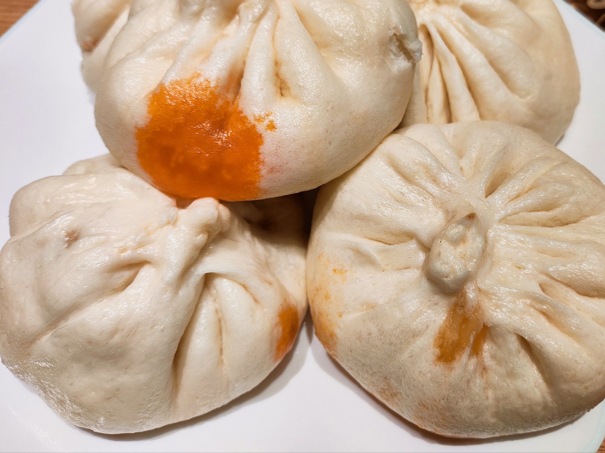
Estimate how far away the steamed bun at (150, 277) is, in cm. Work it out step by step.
Endpoints: (0, 292), (306, 292)
Real size ~ 8.6 cm
Apparent size = 306 - 0 = 306 px
Focal length ~ 530 px
Depth = focal length * real size / apparent size = 530 * 8.6 / 306 = 14.9 cm
